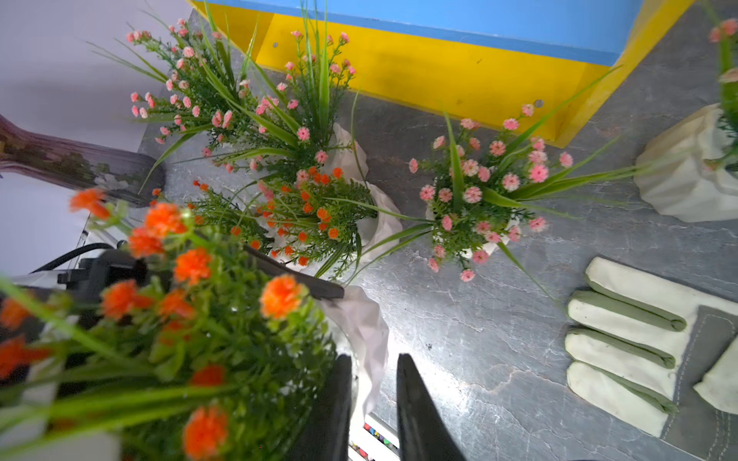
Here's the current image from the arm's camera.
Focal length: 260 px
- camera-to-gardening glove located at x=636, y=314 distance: 0.249 m
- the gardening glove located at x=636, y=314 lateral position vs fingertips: right 0.255 m
